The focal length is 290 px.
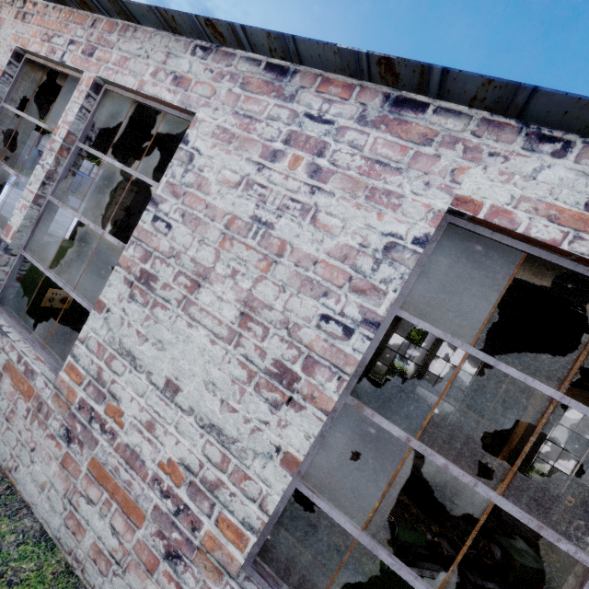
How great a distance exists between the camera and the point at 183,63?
122 inches

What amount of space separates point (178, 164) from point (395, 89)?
208cm

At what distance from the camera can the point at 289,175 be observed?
2.53 metres

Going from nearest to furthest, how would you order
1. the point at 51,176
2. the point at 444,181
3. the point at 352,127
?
1. the point at 444,181
2. the point at 352,127
3. the point at 51,176

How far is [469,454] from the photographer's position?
39.1ft

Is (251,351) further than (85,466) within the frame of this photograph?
No

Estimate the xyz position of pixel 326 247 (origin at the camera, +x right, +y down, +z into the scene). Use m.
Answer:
(0.25, -0.38, 2.34)

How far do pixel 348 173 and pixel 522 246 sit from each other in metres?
1.34

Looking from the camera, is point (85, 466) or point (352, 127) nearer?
point (352, 127)

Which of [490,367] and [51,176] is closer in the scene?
[51,176]

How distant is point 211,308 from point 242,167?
4.31 ft

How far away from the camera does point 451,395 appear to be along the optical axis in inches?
837

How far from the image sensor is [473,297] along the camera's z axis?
5.43 meters

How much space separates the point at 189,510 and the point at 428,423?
11.6 metres

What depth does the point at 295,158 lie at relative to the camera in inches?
99.7

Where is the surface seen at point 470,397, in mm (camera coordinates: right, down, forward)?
(7401, 4309, 12367)

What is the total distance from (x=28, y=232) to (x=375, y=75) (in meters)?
4.37

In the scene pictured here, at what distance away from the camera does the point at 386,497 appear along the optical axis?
6512 millimetres

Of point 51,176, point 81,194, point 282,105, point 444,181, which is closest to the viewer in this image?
point 444,181

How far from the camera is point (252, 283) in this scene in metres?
2.51

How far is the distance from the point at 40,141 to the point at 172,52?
4037 centimetres

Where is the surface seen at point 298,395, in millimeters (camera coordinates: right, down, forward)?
(32, 771, 2252)

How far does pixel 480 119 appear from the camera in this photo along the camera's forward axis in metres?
2.10
